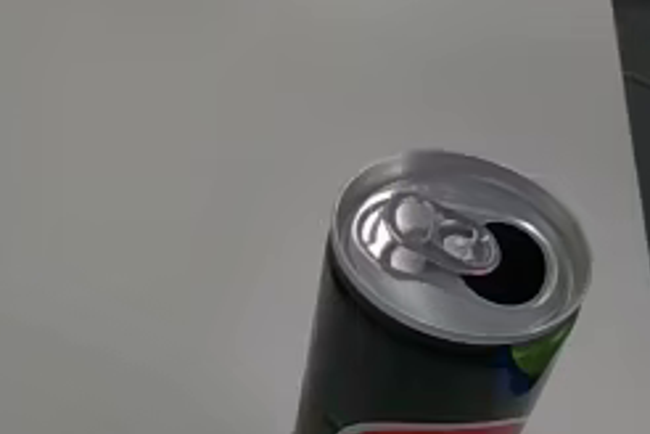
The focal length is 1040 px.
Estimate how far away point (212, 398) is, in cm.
28.8
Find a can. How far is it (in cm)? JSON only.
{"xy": [434, 318], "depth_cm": 18.8}
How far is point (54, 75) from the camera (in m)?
0.368
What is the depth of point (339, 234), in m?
0.197
